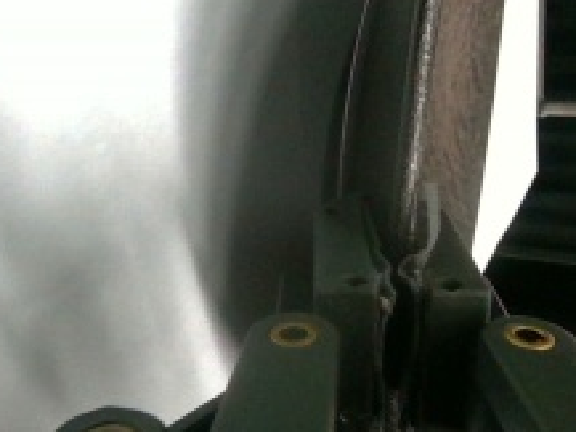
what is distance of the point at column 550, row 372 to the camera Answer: about 6.7 centimeters
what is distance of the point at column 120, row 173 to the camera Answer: about 11.2 centimeters
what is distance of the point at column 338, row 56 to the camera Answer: about 17.7 centimeters
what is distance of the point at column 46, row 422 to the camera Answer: about 10.5 centimeters
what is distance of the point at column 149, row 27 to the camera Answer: about 11.3 centimeters
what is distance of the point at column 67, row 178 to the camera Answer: about 10.2 centimeters
